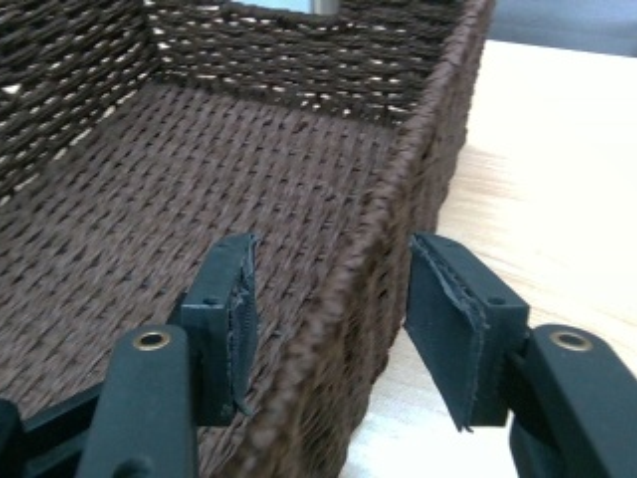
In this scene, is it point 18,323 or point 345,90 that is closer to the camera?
point 18,323

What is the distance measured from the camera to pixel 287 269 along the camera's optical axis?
0.754 ft

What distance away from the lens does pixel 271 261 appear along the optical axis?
23.3cm

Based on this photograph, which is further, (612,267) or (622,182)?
(622,182)

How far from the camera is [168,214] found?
258 millimetres

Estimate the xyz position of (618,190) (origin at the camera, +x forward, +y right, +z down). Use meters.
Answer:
(0.272, 0.183, -0.030)

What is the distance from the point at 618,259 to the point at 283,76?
23.4cm

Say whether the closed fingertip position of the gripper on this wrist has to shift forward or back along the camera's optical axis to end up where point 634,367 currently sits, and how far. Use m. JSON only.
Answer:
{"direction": "forward", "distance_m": 0.090}

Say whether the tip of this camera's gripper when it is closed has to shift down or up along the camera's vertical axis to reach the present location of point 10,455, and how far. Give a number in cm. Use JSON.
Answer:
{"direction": "down", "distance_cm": 2.0}

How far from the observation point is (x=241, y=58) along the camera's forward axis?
309mm

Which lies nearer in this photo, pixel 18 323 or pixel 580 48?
pixel 18 323

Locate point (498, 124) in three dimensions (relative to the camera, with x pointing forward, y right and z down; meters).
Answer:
(0.315, 0.128, -0.082)

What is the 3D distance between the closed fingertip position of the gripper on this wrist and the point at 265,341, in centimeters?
10.5

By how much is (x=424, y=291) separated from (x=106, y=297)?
7.31 inches

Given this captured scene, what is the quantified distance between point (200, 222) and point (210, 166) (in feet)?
0.156

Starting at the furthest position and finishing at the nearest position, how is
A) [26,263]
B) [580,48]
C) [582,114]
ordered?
[580,48] > [582,114] > [26,263]

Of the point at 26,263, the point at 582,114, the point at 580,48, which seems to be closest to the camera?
the point at 26,263

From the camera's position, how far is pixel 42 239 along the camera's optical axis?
246mm

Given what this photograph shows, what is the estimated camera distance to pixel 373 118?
0.299 meters

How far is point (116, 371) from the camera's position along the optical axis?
2.32 inches

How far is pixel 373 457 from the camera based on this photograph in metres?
0.181

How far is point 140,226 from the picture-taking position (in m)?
0.252

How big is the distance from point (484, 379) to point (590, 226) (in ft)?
0.729

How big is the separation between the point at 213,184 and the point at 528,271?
0.620ft

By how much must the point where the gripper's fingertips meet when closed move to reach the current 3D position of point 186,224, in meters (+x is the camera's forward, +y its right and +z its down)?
(0.139, -0.081, -0.015)

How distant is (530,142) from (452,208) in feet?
0.283

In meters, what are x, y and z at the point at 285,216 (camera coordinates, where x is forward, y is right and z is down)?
(0.253, -0.019, -0.013)
